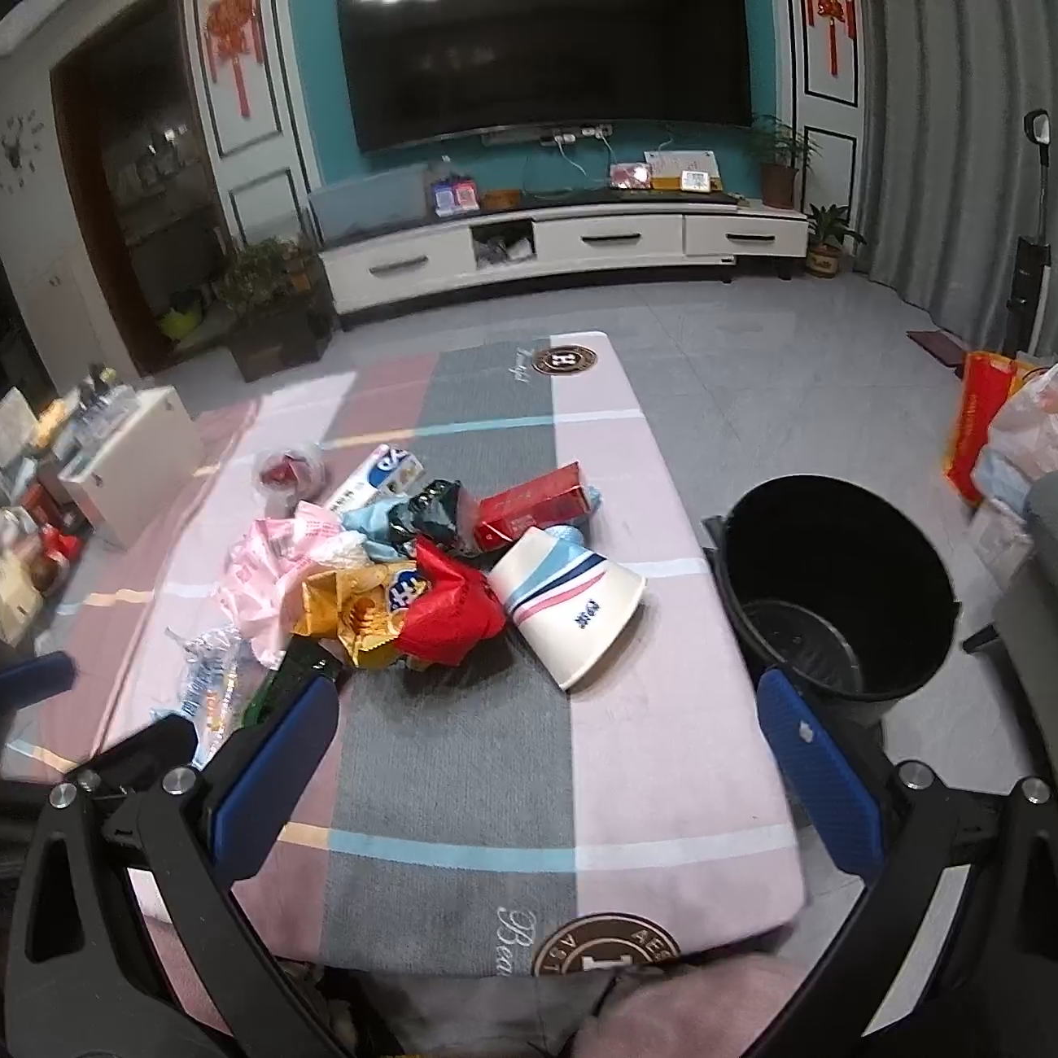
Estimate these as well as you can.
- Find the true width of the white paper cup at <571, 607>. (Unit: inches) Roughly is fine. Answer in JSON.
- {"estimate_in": 3}
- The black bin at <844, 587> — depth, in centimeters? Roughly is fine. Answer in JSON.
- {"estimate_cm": 44}
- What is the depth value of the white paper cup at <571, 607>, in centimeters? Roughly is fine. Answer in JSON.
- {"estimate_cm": 31}
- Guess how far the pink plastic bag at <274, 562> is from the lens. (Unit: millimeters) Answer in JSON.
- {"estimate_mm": 326}
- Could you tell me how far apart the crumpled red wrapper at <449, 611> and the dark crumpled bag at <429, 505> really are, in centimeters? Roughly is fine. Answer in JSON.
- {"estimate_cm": 9}
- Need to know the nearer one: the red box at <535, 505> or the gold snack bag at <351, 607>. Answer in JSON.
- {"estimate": "gold snack bag"}
